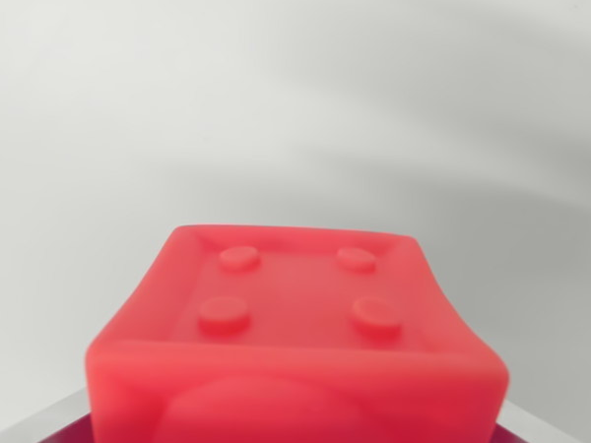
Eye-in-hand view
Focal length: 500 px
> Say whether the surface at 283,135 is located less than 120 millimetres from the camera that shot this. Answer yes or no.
no
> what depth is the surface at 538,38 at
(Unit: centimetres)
22.2
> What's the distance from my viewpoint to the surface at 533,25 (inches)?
8.7
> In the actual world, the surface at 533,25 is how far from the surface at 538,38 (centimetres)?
0.6
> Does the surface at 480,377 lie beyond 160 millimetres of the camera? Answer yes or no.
no
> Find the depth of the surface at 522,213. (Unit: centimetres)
24.3
